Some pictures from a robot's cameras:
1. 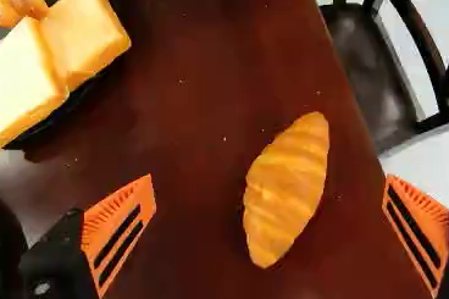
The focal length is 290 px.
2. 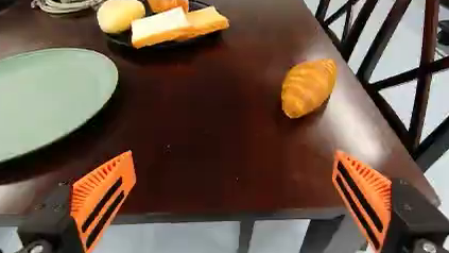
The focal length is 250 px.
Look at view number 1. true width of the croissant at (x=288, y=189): 6.6 cm.
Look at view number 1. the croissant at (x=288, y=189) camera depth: 23.9 cm.
